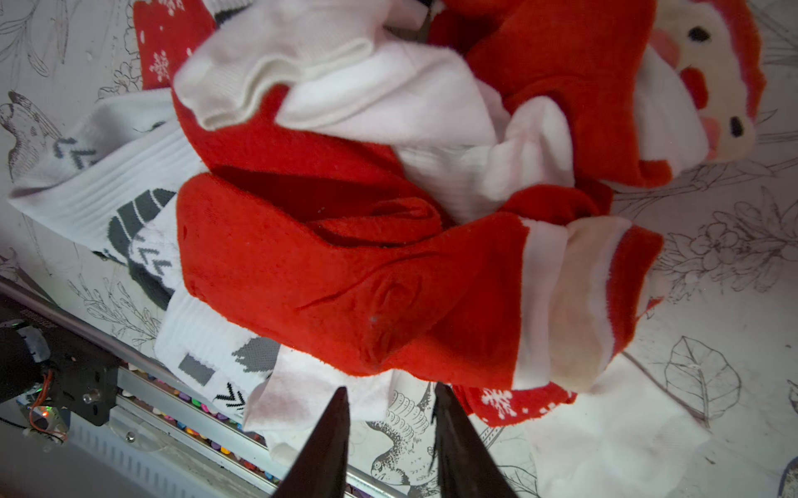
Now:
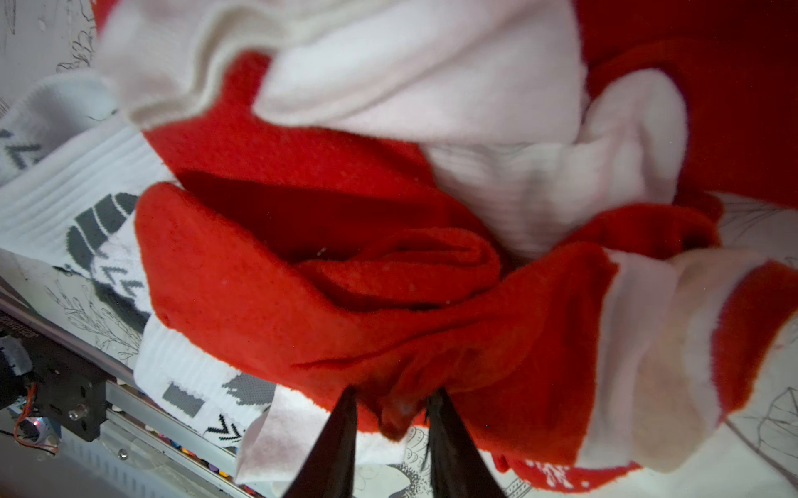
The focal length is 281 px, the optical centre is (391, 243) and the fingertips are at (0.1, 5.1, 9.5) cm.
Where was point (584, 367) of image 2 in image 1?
[513, 308]
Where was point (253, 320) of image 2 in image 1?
[268, 270]
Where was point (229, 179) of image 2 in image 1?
[251, 171]
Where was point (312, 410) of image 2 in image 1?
[309, 371]
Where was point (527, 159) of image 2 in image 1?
[468, 157]
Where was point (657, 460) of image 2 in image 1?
[570, 378]
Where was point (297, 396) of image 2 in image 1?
[296, 357]
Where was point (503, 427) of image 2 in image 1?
[455, 354]
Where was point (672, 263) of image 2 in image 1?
[567, 227]
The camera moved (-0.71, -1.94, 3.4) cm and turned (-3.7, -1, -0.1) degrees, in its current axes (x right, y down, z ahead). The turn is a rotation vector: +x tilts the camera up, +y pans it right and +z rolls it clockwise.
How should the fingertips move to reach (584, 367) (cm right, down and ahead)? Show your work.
Match in image 1: (513, 308)
Lens distortion: small
Corrected for the turn = (513, 308) rotated by (3.7, 1, 0.1) degrees = (517, 290)
Shift in y = 290 - 367 = -77 px
Pixels from centre = 290 - 243 = 47 px
Depth = (focal length × move down - pixels from centre × move ahead) / shift = (281 × (-1.94) - 47 × 3.4) / (-77) = (-545.14 - 159.8) / (-77) = -704.94 / (-77) = 9.2 cm
Right of the camera ≈ 6.3 cm
Down from the camera ≈ 3.8 cm
From the fingertips = (right, down, depth) - fingertips = (6.3, 3.8, 9.2) - (0.1, 5.1, 9.5) = (6.2, -1.3, -0.3) cm
If I closed now, would that point be between the fingertips? no
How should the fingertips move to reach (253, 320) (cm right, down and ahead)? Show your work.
Match in image 1: (268, 270)
Lens distortion: small
Corrected for the turn = (268, 270) rotated by (3.7, 1, 0.1) degrees = (274, 251)
Shift in y = 251 - 320 = -69 px
Pixels from centre = 251 - 243 = 8 px
Depth = (focal length × move down - pixels from centre × move ahead) / shift = (281 × (-1.94) - 8 × 3.4) / (-69) = (-545.14 - 27.2) / (-69) = -572.34 / (-69) = 8.3 cm
Right of the camera ≈ -4.1 cm
Down from the camera ≈ 2.1 cm
From the fingertips = (right, down, depth) - fingertips = (-4.1, 2.1, 8.3) - (0.1, 5.1, 9.5) = (-4.2, -3.0, -1.2) cm
If I closed now, would that point be between the fingertips? no
